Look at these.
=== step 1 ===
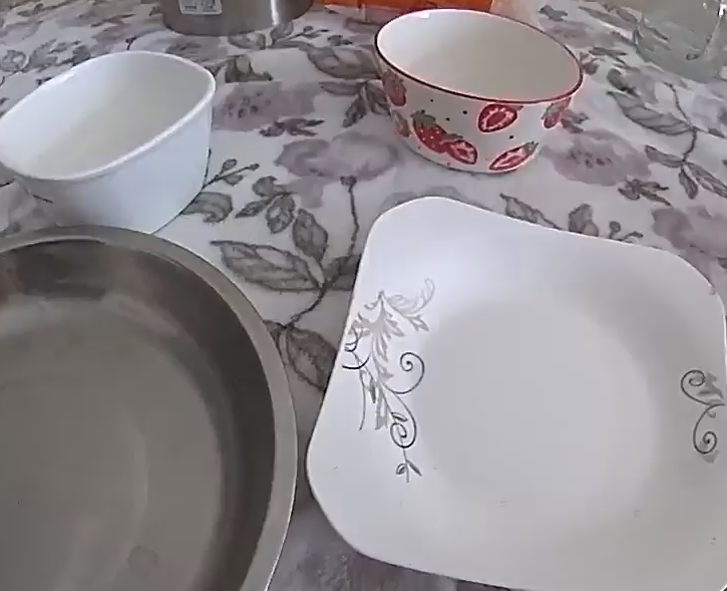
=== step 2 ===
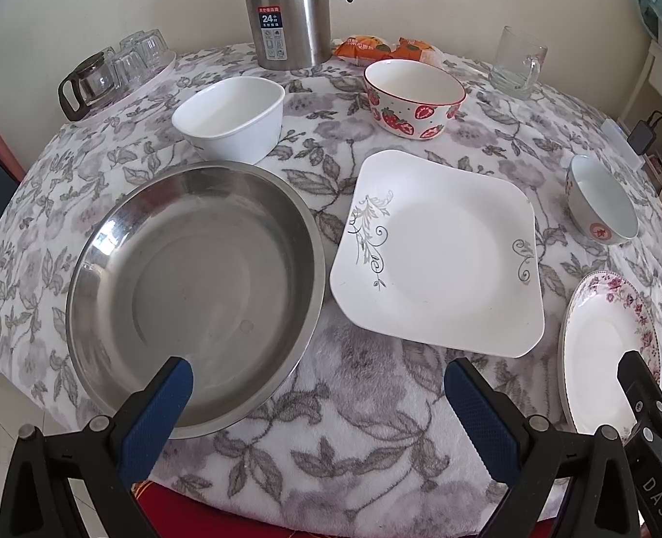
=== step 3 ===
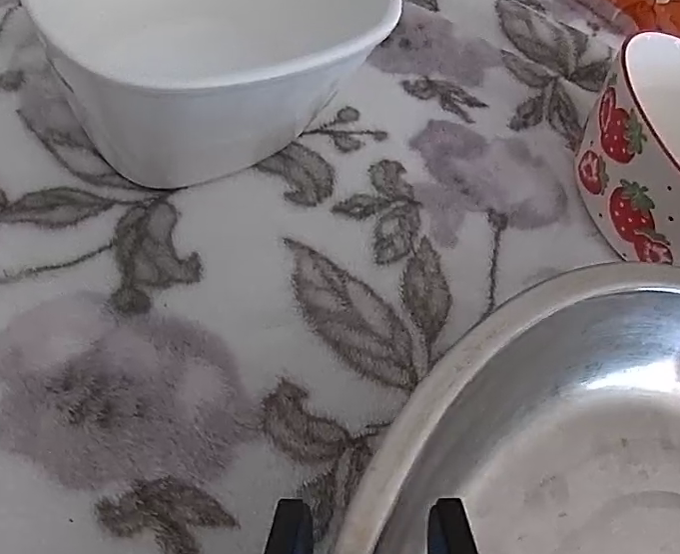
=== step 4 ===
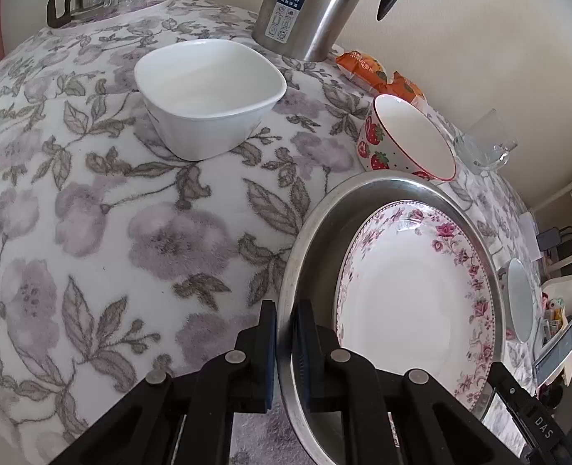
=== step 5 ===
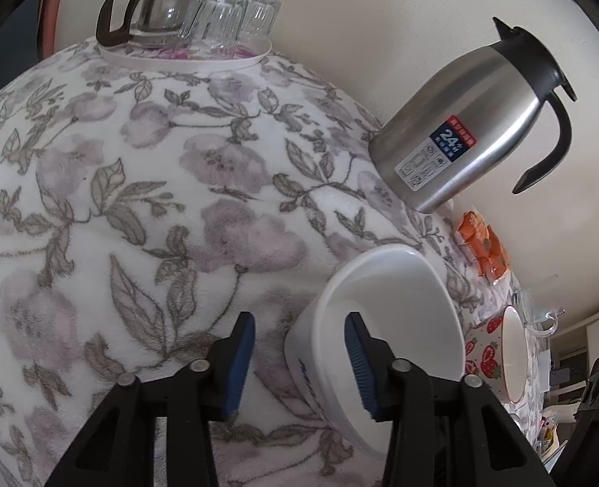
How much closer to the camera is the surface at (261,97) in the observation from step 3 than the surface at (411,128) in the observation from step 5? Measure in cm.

7.5

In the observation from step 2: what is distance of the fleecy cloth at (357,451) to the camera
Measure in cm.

17.2

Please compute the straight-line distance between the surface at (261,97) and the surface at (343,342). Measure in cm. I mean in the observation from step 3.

7.6

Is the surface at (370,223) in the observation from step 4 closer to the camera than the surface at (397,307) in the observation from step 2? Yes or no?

yes

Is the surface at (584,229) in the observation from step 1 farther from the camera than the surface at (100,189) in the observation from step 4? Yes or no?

yes

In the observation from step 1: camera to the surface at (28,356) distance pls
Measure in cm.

25.5

